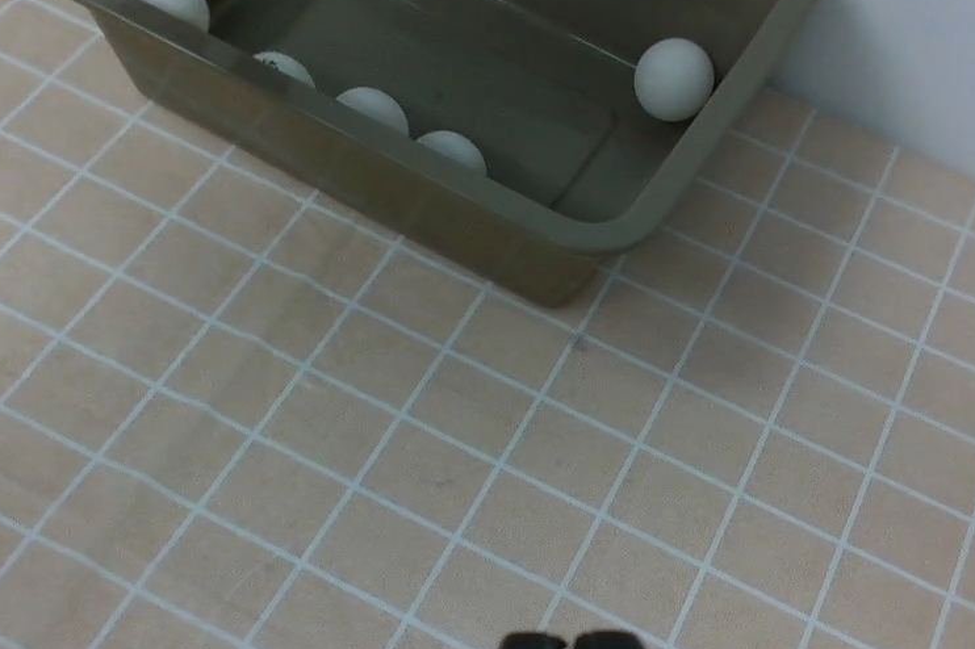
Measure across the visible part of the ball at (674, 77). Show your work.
True span ≈ 3.9 cm
Endpoints: (674, 38), (674, 121)
Apparent span = 121 − 38 = 83 px
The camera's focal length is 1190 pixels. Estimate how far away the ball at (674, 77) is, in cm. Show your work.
Depth = focal length × true span ÷ apparent span = 1190 × 3.9 ÷ 83 = 55.9 cm
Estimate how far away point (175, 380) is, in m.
0.503
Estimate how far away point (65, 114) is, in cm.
56.7
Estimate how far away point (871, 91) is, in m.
0.615
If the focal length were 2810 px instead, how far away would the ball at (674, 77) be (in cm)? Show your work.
Depth = focal length × true span ÷ apparent span = 2810 × 3.9 ÷ 83 = 132.0 cm
